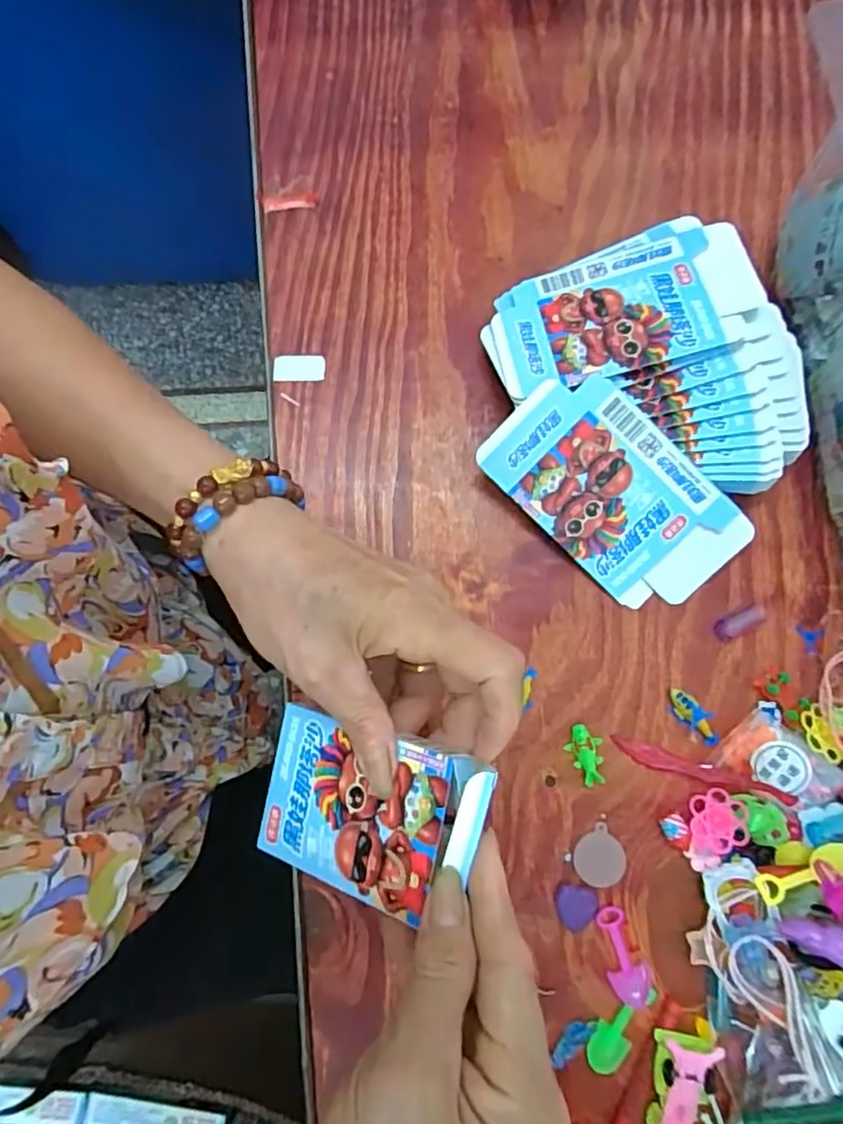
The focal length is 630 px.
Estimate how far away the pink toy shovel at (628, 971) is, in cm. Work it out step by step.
Edge pixels: (599, 911), (642, 1008)
Physical span ≈ 5.6 cm
Span in the image = √((642 − 599)² + (1008 − 911)²) = 106 px
Distance from the camera = focal length × physical span / span in the image = 630 × 5.6 / 106 = 33.3 cm
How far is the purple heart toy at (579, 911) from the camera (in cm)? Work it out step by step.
Edge pixels: (575, 884), (575, 933)
Physical span ≈ 2.6 cm
Span in the image = 933 − 884 = 49 px
Distance from the camera = focal length × physical span / span in the image = 630 × 2.6 / 49 = 33.4 cm
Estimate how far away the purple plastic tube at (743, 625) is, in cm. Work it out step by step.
Edge pixels: (715, 635), (765, 609)
Physical span ≈ 3.3 cm
Span in the image = √((765 − 715)² + (635 − 609)²) = 56 px
Distance from the camera = focal length × physical span / span in the image = 630 × 3.3 / 56 = 37.1 cm
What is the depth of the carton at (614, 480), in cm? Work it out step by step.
Edge pixels: (524, 402), (705, 583)
Physical span ≈ 14.8 cm
Span in the image = √((705 − 524)² + (583 − 402)²) = 256 px
Distance from the camera = focal length × physical span / span in the image = 630 × 14.8 / 256 = 36.4 cm
